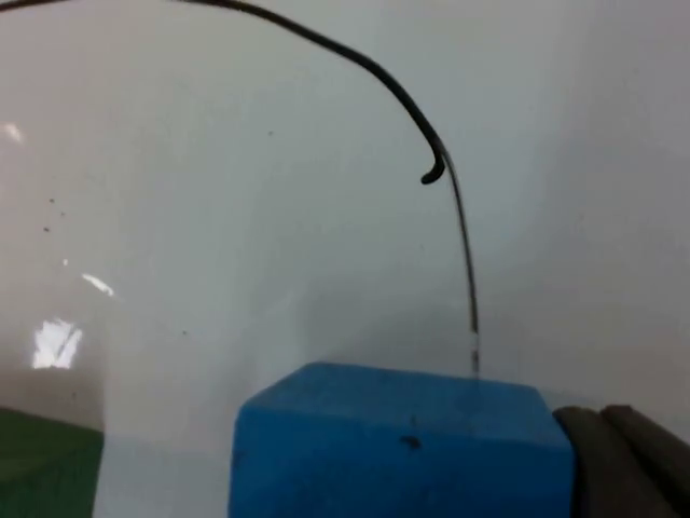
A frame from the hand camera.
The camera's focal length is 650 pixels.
the blue cube at column 404, row 442 to the green cube at column 44, row 464 dist	8.0 centimeters
camera-to-spot at pixel column 453, row 312 distance	14.7 centimeters
the spot at pixel column 145, row 92 to the spot at pixel column 339, row 229 straight line	5.8 centimeters
range the spot at pixel column 99, row 39 to the spot at pixel column 129, row 114	2.0 centimeters
